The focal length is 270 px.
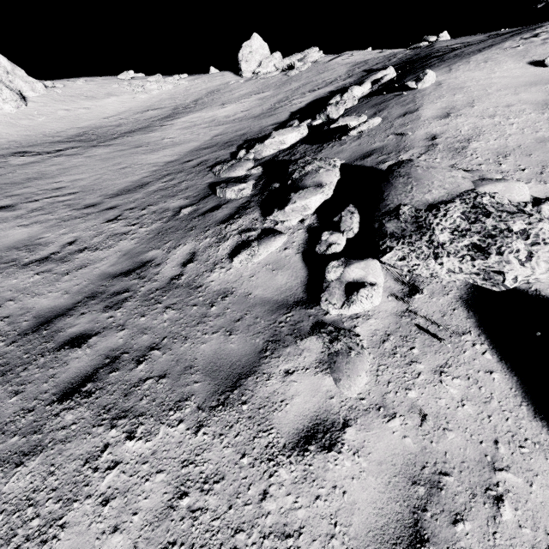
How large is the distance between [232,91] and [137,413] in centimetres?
2690

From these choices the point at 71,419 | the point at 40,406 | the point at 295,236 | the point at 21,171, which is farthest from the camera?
the point at 21,171

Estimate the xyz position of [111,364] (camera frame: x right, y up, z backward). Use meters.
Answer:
(-2.37, -1.30, -3.97)

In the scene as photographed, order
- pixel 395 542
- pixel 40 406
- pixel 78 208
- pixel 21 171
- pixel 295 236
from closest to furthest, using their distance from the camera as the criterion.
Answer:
pixel 395 542, pixel 40 406, pixel 295 236, pixel 78 208, pixel 21 171

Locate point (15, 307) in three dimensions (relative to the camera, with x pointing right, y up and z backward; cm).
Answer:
(-525, -67, -555)

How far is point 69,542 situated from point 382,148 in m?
8.10

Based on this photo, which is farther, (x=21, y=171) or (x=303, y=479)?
(x=21, y=171)

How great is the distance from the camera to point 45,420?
3414mm

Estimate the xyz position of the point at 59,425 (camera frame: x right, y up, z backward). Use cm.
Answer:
(-260, -183, -332)

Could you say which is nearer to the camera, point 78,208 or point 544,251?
point 544,251

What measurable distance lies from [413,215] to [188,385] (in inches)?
152

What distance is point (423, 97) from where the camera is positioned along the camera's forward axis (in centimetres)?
816

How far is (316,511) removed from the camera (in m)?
2.41

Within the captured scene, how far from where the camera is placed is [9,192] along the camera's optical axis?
455 inches

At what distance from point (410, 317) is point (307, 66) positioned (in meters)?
24.4

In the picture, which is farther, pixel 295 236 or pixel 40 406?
pixel 295 236

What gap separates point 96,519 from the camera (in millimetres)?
2572

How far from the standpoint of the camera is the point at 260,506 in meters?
2.49

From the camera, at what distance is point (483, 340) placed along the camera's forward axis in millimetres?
3271

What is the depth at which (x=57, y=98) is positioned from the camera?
1037 inches

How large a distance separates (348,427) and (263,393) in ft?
3.25

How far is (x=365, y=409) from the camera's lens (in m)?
2.96

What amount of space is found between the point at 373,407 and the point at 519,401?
1.41 m
